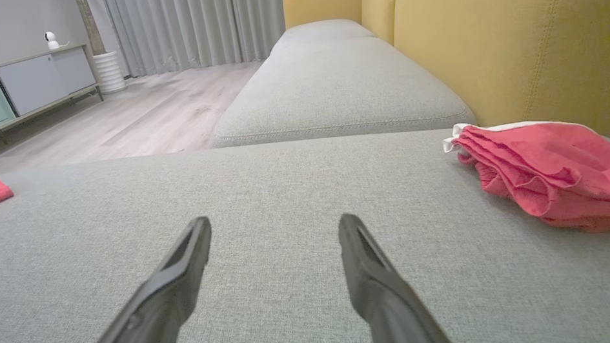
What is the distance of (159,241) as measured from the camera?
0.918ft

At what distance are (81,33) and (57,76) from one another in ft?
3.007

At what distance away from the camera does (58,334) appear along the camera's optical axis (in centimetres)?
20.5

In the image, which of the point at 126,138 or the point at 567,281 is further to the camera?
the point at 126,138

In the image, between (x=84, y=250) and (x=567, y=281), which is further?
(x=84, y=250)

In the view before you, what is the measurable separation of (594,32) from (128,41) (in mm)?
4242

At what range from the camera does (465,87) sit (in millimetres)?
739

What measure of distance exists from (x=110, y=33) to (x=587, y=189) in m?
4.318

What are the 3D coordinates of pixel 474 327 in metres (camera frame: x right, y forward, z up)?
(0.104, 0.196, -0.096)

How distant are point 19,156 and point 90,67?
1.280 metres

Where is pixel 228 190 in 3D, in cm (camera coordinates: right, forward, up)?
(-8.5, 34.7, -2.1)

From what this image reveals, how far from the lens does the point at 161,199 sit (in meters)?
0.343

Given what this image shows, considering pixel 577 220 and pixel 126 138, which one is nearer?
pixel 577 220

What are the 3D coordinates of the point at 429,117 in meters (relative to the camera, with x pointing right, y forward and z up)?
(0.233, 0.637, 0.101)

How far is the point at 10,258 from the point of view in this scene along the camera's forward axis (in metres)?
0.278

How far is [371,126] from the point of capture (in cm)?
64.5

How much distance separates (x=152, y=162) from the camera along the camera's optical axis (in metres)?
0.468

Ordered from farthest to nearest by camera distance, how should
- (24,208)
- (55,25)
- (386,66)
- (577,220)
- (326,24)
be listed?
(55,25), (326,24), (386,66), (24,208), (577,220)

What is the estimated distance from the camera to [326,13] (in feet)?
8.839

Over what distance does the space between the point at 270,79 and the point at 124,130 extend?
144.6 centimetres

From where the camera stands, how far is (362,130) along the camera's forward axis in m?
0.647

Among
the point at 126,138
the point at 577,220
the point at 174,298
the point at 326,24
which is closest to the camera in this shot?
the point at 174,298

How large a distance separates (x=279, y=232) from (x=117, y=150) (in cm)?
167.7
